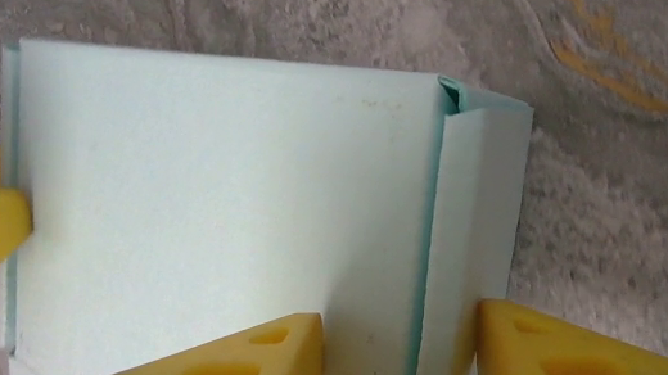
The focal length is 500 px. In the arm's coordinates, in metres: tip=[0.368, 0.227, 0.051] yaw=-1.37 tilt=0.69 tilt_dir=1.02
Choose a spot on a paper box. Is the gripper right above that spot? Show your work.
Paper box: pixel (216, 197)
Spot straight below the gripper: (399, 330)
Offset right in the image ≈ -0.041 m
Offset up in the image ≈ 0.024 m
Image right, in the arm's axes = (cos(yaw), sin(yaw)) = (cos(-1.37), sin(-1.37)) = (0.199, -0.980)
Image up, in the arm's axes = (-sin(yaw), cos(yaw)) = (0.980, 0.199)
Move = offset right * image right + offset up * image up = -0.041 * (0.199, -0.980) + 0.024 * (0.980, 0.199) = (0.015, 0.045) m
Target = tip + move = (0.368, 0.227) + (0.015, 0.045) = (0.383, 0.272) m
Distance to move = sqrt(0.015^2 + 0.045^2) = 0.047 m
Lined up (within 0.02 m)? 0.047 >= 0.02, so no
